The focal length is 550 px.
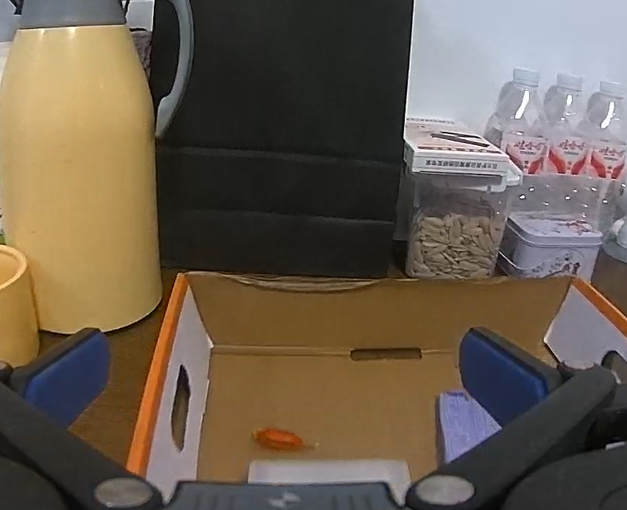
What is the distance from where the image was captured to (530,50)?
600 mm

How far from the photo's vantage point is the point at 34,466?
0.214 feet

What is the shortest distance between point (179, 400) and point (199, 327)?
0.314 feet

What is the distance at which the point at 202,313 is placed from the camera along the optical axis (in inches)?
16.30

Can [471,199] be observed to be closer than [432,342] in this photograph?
No

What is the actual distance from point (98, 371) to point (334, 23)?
1.431 feet

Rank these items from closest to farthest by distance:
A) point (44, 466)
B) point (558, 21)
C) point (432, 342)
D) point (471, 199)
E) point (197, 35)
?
point (44, 466) < point (432, 342) < point (197, 35) < point (471, 199) < point (558, 21)

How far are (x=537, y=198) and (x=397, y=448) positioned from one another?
400 mm

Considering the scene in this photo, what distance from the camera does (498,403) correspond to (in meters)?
0.122

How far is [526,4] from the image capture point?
57.7 cm

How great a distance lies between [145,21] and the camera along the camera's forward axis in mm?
559

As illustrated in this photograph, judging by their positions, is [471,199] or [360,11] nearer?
[360,11]

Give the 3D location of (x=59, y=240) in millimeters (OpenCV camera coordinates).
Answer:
(-196, -8, 395)

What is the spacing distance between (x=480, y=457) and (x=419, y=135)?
49.7cm

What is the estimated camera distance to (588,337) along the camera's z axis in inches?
15.88

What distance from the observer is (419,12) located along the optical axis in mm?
580

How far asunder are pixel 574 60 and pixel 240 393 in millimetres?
554

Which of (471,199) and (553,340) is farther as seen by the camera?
(471,199)

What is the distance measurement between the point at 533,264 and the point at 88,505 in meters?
0.571

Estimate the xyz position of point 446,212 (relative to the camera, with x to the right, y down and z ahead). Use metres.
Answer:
(0.135, -0.042, 0.549)

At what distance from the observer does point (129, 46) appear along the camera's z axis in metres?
0.395

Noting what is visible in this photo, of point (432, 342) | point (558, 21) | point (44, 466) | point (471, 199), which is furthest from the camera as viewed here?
point (558, 21)

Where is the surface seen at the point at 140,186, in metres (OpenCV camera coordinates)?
(-0.140, -0.054, 0.428)
